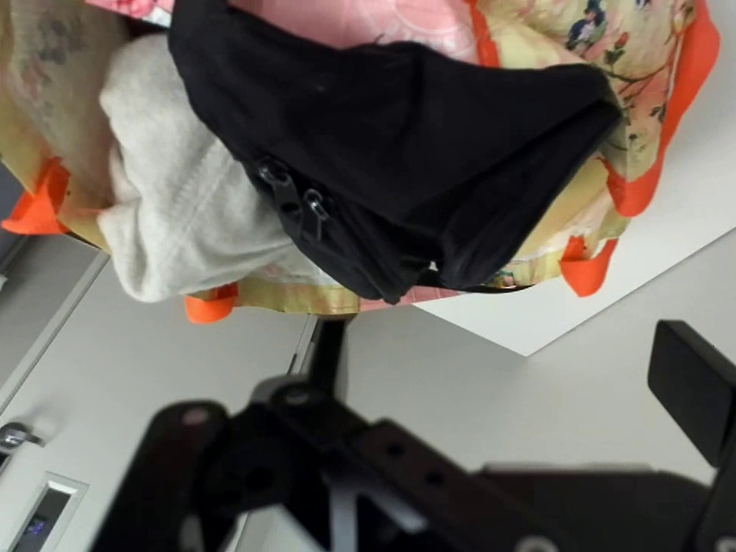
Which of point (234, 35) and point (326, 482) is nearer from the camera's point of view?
point (326, 482)

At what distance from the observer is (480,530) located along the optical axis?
72 mm

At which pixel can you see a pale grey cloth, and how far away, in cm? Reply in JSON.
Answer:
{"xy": [183, 176], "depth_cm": 27.0}

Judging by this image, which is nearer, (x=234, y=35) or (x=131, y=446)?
(x=234, y=35)

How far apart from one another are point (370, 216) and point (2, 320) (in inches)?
81.22

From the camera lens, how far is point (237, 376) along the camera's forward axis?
2114 mm

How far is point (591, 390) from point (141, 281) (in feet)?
2.31

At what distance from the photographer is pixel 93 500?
175.9cm

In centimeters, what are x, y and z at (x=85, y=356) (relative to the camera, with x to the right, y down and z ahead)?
(-94.6, 26.9, 193.3)

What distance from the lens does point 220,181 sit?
0.27 m

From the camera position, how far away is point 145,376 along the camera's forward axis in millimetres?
1979

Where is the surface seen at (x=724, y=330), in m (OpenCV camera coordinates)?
(0.419, 0.064, 0.644)

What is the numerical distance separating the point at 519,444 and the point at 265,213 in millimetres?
774

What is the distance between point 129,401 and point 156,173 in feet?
6.08

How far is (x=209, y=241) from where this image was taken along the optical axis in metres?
0.29

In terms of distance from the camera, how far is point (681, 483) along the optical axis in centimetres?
9.2

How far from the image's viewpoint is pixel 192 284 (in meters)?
0.31

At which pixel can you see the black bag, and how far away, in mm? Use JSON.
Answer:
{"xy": [395, 129], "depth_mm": 223}
